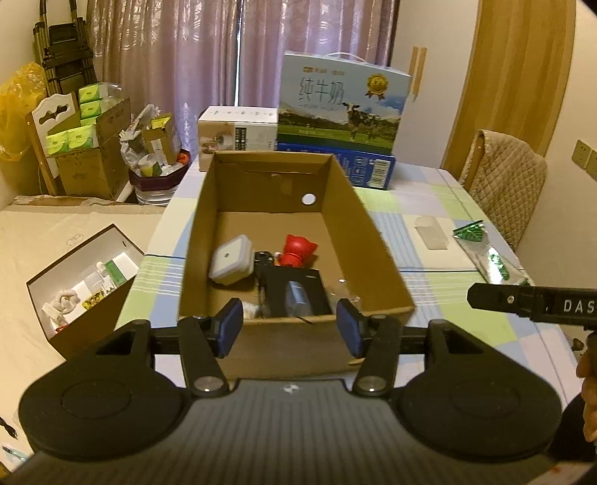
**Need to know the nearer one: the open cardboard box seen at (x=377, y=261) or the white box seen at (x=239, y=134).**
open cardboard box

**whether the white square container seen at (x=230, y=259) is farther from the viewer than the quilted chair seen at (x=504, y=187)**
no

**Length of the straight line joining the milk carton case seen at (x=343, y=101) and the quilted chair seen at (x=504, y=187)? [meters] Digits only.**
0.709

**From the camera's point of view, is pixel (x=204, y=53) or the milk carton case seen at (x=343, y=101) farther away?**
pixel (x=204, y=53)

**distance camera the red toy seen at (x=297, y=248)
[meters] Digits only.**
0.412

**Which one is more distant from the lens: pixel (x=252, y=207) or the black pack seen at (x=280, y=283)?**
pixel (x=252, y=207)

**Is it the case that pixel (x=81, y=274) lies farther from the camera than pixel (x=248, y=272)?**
yes

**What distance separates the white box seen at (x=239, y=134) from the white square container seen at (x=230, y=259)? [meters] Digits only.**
0.323

